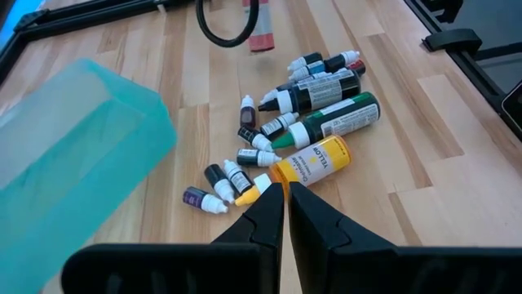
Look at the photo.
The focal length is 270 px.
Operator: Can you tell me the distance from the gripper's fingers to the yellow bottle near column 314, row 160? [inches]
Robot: 5.8 in.
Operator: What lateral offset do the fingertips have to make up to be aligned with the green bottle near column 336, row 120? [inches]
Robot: Right 2.6 in.
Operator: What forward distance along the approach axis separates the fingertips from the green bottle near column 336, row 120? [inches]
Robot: 6.7 in.
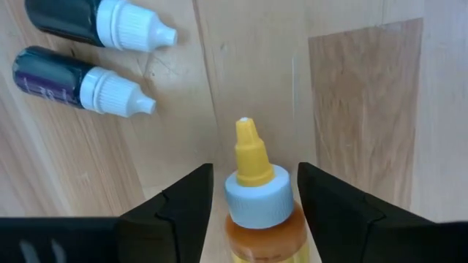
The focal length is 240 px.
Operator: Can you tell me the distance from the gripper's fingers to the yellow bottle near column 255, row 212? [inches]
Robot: 0.9 in.
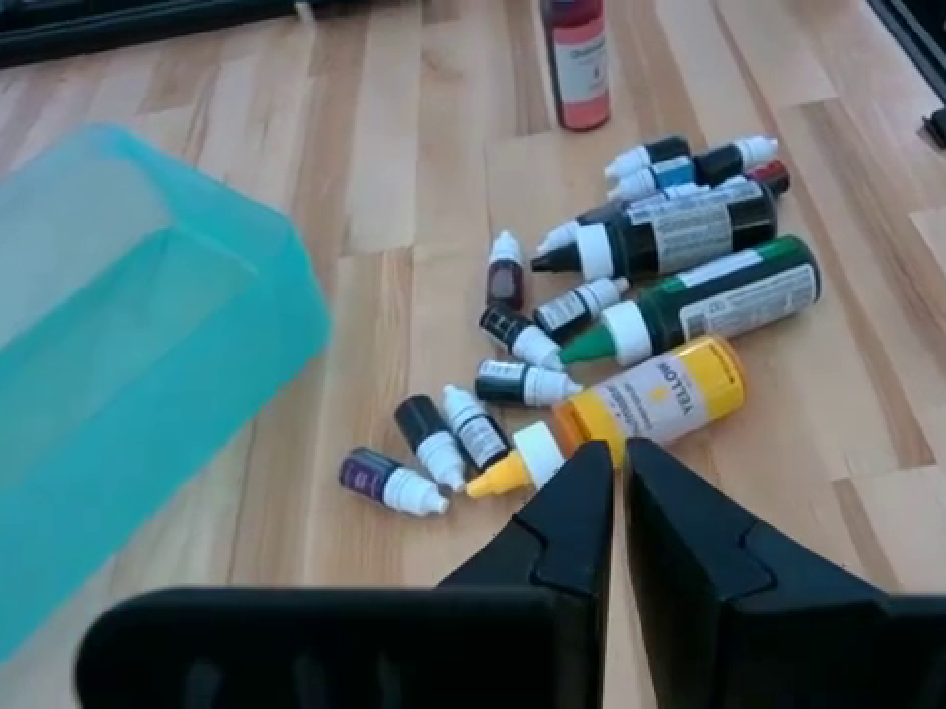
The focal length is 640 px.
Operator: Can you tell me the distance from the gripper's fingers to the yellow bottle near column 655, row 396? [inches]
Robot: 5.7 in.
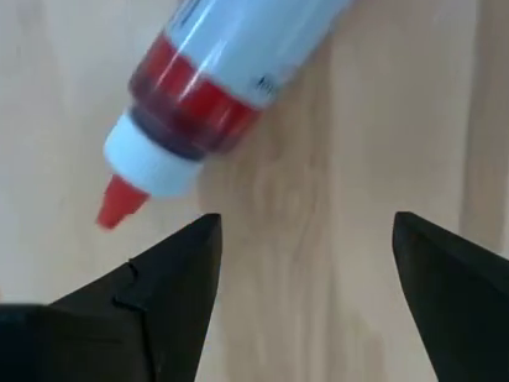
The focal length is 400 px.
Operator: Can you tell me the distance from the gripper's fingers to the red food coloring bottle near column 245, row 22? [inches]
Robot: 2.2 in.
